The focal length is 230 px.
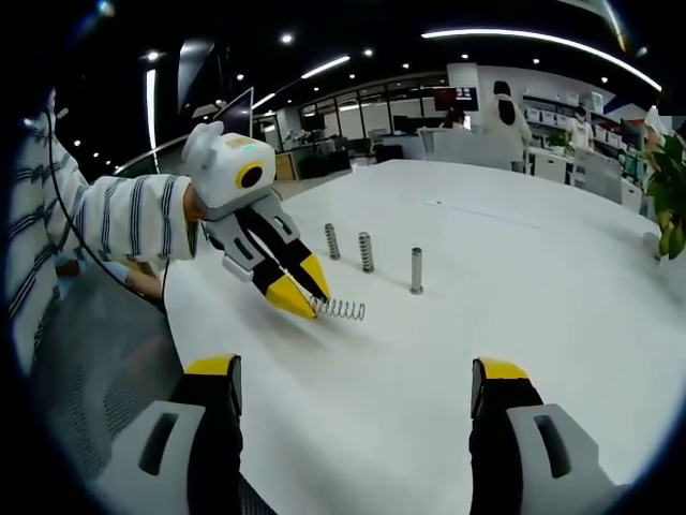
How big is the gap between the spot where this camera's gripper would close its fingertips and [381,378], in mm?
74

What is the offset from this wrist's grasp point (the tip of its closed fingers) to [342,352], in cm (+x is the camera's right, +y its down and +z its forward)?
(-1.3, 2.8, 8.8)

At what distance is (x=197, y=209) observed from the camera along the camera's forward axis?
0.19m

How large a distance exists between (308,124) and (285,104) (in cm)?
155.1

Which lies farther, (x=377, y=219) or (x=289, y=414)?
(x=377, y=219)

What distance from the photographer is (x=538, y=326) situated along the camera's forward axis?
182mm

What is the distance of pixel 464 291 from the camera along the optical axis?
25.5 centimetres

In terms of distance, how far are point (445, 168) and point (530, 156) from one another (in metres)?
2.17

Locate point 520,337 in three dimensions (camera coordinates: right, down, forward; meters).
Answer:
(0.176, 0.079, 0.180)

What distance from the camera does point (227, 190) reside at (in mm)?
159

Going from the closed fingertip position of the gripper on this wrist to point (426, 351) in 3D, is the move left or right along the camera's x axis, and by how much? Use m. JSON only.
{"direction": "right", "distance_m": 0.067}

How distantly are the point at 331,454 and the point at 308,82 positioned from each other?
256.15 inches

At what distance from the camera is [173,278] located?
15.87 inches

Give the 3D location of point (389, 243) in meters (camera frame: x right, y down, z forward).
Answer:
(0.064, -0.033, 0.384)

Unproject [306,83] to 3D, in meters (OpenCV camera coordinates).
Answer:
(-1.186, -4.623, 4.435)

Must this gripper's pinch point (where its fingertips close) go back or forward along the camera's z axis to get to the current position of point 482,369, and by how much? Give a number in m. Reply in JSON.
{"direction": "back", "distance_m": 0.038}

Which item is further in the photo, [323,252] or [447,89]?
[447,89]

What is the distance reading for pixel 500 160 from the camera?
0.94 m

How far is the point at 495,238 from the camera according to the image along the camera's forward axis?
1.130 ft

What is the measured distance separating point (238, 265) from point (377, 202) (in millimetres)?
452

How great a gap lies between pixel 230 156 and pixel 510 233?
0.45 metres

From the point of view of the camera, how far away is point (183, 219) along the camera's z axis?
0.662 feet

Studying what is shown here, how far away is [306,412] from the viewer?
6.34 inches

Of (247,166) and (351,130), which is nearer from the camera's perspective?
(247,166)

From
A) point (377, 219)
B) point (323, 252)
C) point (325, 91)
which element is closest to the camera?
point (323, 252)

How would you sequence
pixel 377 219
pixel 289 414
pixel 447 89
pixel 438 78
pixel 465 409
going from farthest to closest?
pixel 438 78 → pixel 447 89 → pixel 377 219 → pixel 289 414 → pixel 465 409

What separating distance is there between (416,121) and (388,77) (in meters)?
1.43
